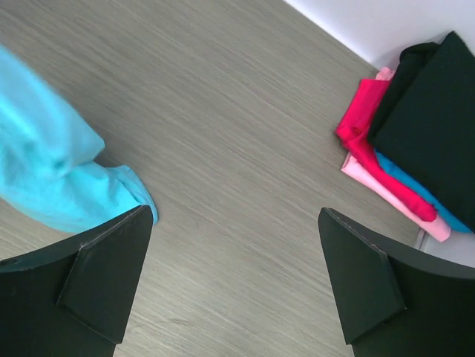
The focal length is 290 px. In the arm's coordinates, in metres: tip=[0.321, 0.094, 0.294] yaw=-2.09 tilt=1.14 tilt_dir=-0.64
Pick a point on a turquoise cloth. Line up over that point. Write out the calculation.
Turquoise cloth: pixel (93, 195)
Where the gripper would land: (188, 239)
Error right in the image ≈ -0.119 m
Error up in the image ≈ 0.046 m
Image right, in the arm's axes = (cos(yaw), sin(yaw)) = (cos(-2.09), sin(-2.09)) = (-0.496, -0.868)
Image up, in the arm's axes = (-sin(yaw), cos(yaw)) = (0.868, -0.496)
Move = error right * image right + error up * image up = -0.119 * (-0.496, -0.868) + 0.046 * (0.868, -0.496) = (0.099, 0.080) m
Goal = tip + move = (0.321, 0.094) + (0.099, 0.080) = (0.420, 0.174) m
Distance to move = sqrt(0.099^2 + 0.080^2) = 0.127 m
Lined up before moving (within 0.02 m)? 0.127 >= 0.02, so no
